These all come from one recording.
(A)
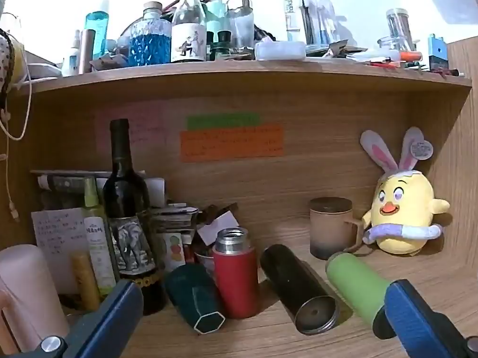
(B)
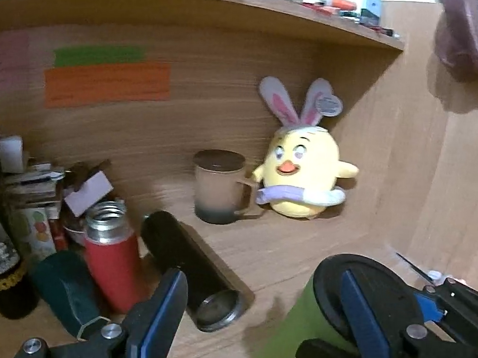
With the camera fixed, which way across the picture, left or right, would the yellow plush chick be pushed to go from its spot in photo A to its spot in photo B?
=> left
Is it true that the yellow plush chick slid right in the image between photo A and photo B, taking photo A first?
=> no
